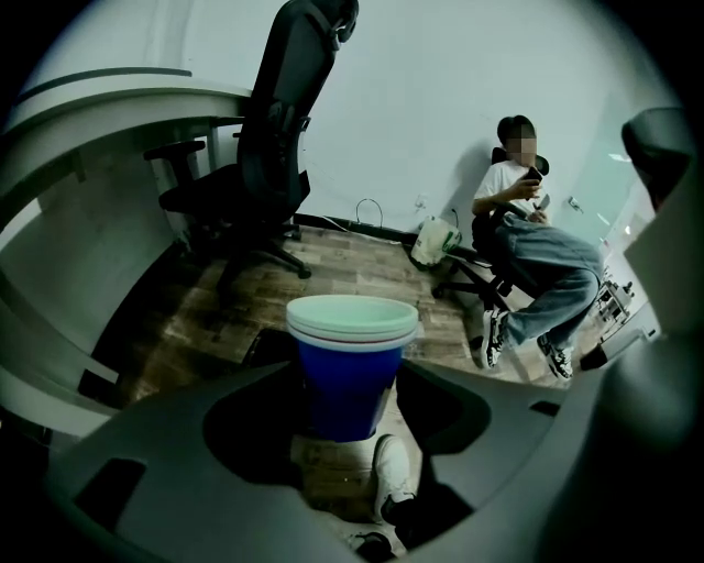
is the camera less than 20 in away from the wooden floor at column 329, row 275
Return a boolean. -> False
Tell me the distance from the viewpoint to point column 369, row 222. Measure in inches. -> Around 47 in.
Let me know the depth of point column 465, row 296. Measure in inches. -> Around 40 in.
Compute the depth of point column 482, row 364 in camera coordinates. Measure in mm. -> Around 676 mm.
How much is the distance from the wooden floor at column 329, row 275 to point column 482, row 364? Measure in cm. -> Around 94 cm.
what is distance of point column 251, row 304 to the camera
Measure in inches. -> Around 27 in.
